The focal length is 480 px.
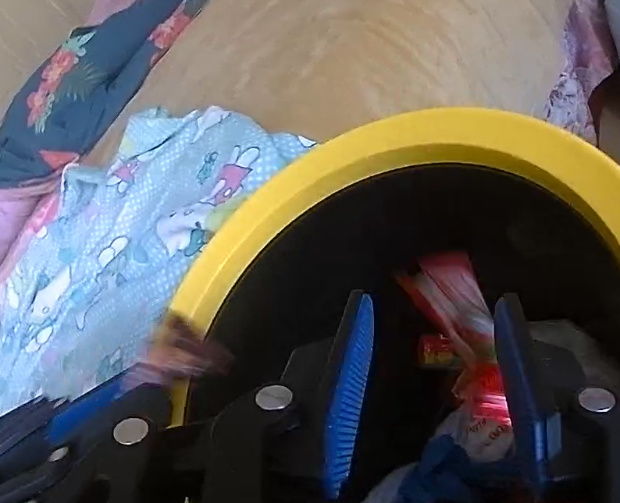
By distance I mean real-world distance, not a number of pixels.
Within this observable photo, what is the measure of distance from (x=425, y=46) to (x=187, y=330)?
0.310 meters

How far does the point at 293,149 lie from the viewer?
1.122 ft

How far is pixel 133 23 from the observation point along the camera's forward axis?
1.015 m

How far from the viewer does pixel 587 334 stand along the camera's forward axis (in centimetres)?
24.0

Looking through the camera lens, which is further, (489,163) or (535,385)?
(489,163)

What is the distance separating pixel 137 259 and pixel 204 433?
1.137 ft

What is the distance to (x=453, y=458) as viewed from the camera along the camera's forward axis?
0.298 meters

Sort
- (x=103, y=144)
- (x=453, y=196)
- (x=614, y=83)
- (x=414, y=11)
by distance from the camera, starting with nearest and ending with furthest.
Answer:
(x=453, y=196), (x=414, y=11), (x=614, y=83), (x=103, y=144)

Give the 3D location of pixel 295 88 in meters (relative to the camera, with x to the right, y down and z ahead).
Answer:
(-0.017, -0.144, 0.412)

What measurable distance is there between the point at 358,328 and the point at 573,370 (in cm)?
4.8

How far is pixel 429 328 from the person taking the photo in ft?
1.164

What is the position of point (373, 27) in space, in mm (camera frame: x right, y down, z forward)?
(51, -203, 401)

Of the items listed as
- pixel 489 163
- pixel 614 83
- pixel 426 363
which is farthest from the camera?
pixel 614 83

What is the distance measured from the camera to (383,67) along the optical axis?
38.4cm

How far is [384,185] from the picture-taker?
25.4 cm

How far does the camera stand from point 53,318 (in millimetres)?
519

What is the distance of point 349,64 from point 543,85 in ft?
0.861

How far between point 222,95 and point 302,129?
0.686 ft

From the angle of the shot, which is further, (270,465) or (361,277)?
(361,277)

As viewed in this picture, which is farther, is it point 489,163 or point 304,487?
point 489,163

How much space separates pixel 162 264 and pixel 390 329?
0.184m

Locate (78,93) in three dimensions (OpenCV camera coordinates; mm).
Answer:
(-550, -328, 966)

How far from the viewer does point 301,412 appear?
0.084m
